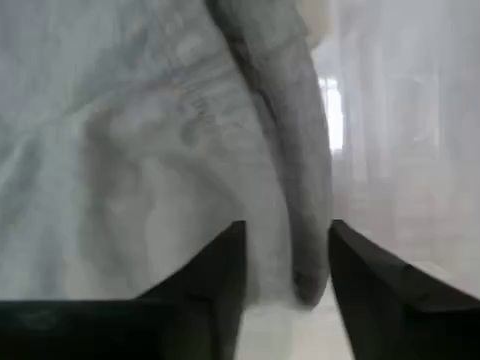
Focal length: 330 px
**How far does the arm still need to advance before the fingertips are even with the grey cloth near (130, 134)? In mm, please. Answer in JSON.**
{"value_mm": 43}

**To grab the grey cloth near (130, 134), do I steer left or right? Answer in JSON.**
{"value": "left"}

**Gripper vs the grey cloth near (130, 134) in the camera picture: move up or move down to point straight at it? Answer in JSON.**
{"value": "up"}

